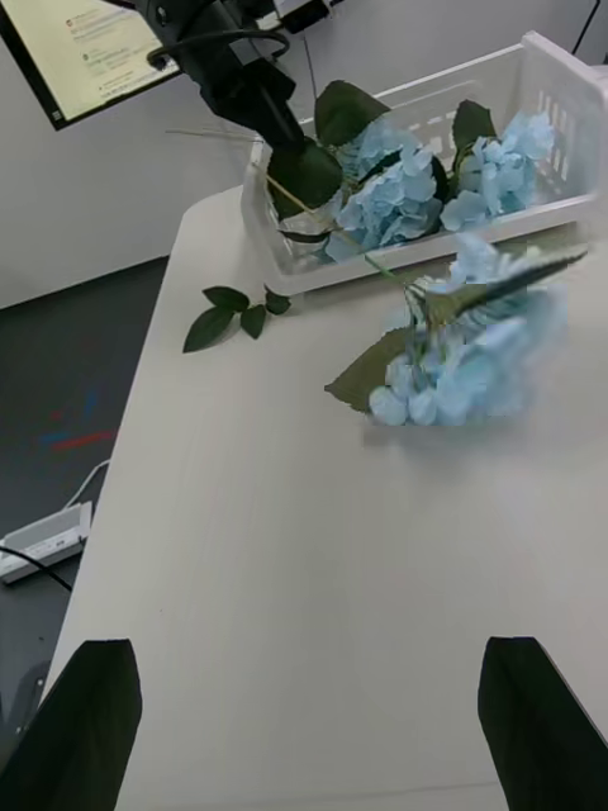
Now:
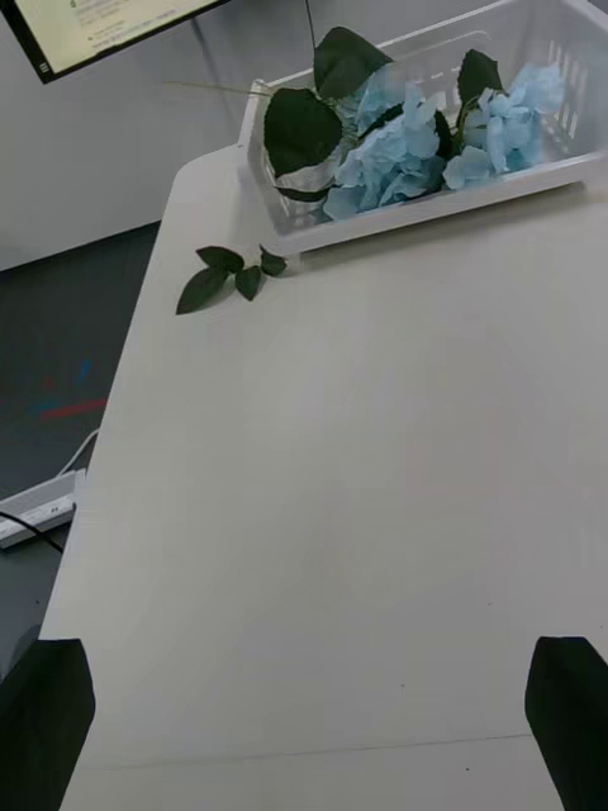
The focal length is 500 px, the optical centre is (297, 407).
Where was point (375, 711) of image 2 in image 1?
[384, 756]
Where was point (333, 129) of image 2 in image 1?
[334, 175]
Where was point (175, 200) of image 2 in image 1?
[181, 241]
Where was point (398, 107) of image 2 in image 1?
[396, 153]
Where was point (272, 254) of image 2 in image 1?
[277, 293]
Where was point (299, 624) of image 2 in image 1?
[307, 665]
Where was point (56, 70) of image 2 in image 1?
[68, 117]
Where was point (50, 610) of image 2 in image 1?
[57, 651]
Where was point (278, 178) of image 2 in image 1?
[281, 221]
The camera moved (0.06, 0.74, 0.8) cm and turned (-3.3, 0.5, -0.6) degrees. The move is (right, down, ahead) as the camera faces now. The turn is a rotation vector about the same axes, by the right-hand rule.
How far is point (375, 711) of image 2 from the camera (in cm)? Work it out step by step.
Same point in image 1: (384, 756)
Lens distortion: small
With the camera's turn undone = (384, 756) rotated by (3.3, -0.5, 0.6) degrees = (373, 715)
Parallax in y = 715 − 711 = 4 px, too small to triangulate
Depth ≈ 26.8 cm
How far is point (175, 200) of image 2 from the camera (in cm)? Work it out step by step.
Same point in image 1: (181, 241)
Lens distortion: small
With the camera's turn undone = (181, 241) rotated by (3.3, -0.5, 0.6) degrees = (176, 207)
Parallax in y = 207 − 200 = 7 px, too small to triangulate
Depth ≈ 77.8 cm
